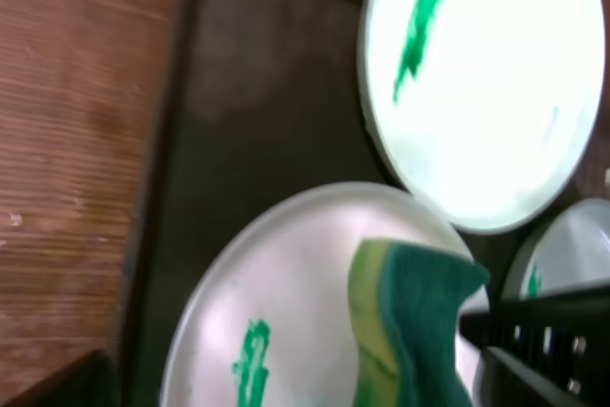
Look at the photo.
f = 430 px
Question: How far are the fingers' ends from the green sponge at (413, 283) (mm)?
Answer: Around 123 mm

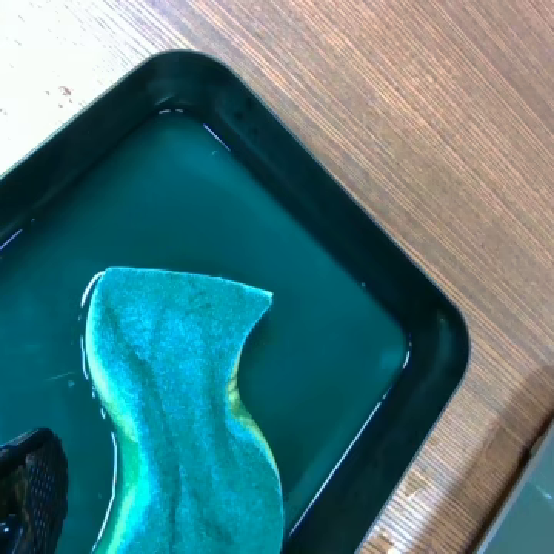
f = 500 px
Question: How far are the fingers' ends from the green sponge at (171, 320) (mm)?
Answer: Around 106 mm

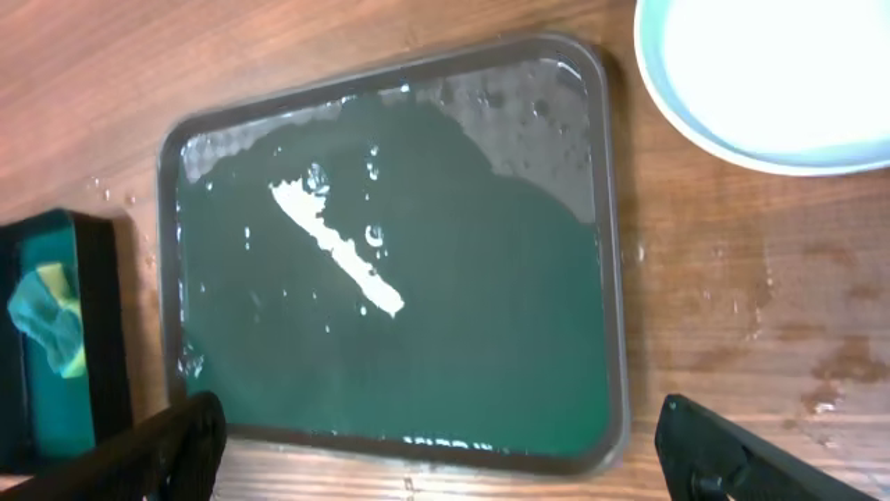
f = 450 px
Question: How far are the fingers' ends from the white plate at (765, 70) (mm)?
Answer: Around 287 mm

